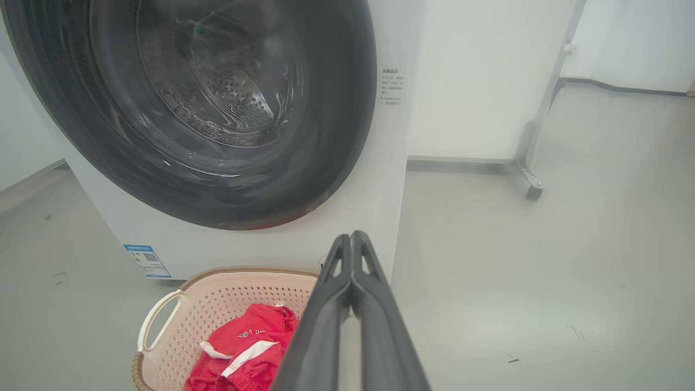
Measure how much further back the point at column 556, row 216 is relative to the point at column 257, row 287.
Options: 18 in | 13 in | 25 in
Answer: 13 in
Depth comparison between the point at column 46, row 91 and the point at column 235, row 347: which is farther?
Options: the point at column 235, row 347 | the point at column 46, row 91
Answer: the point at column 235, row 347
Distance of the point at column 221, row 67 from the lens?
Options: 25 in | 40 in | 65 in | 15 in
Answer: 15 in
